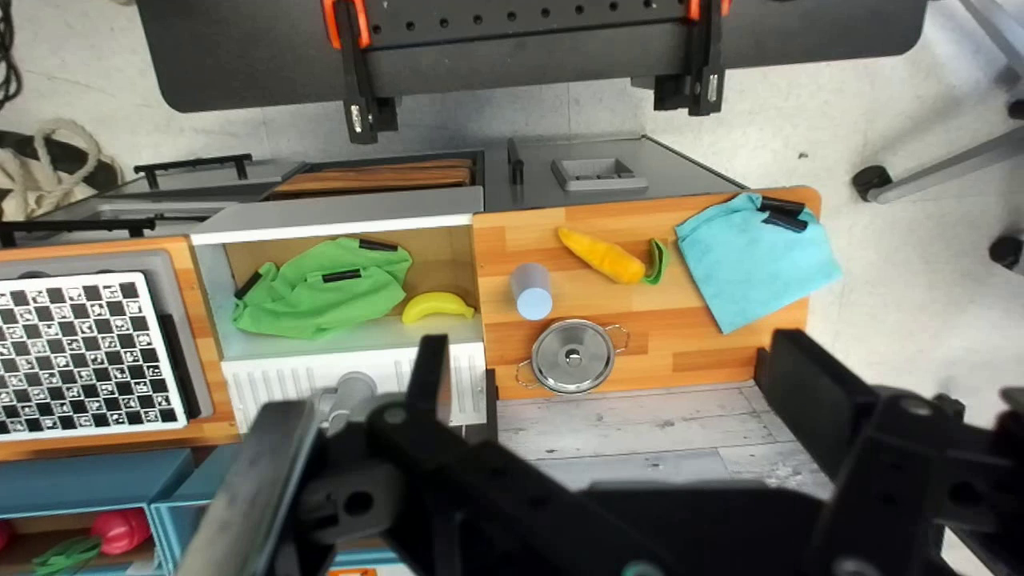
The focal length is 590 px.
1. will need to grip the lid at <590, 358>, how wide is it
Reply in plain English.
The lid at <590, 358> has a width of 9.4cm.
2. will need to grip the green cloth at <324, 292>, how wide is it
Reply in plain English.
The green cloth at <324, 292> has a width of 11.2cm.
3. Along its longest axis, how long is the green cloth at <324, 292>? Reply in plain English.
From one end to the other, the green cloth at <324, 292> is roughly 25.3cm.
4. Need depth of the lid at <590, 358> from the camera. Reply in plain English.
The camera is separated from the lid at <590, 358> by 70.9cm.
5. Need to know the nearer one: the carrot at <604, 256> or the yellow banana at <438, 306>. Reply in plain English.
For the carrot at <604, 256> versus the yellow banana at <438, 306>, closer to the camera is the carrot.
